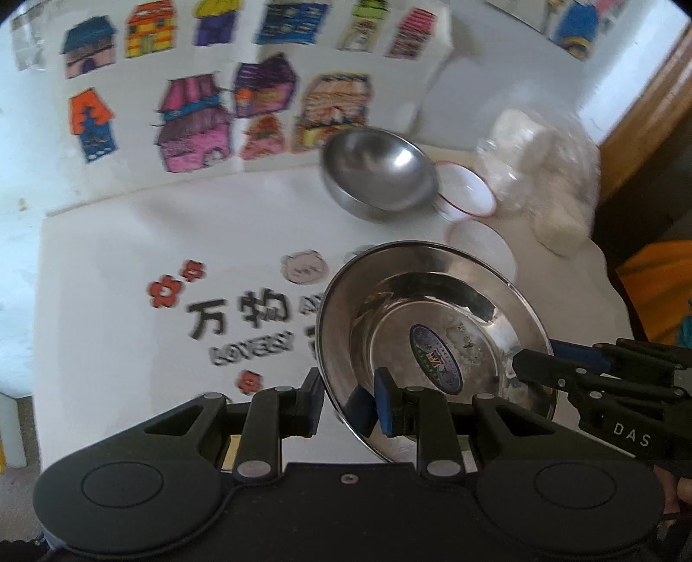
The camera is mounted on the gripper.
Locate the table with one point.
Answer:
column 129, row 259
i need the depth for the spot at pixel column 272, row 114
I need it in cm. Use a full sentence.
Answer:
From the lens, the spot at pixel column 272, row 114 is about 27.4 centimeters away.
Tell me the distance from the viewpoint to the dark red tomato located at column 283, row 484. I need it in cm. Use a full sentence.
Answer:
No dark red tomato in view, so I can't say.
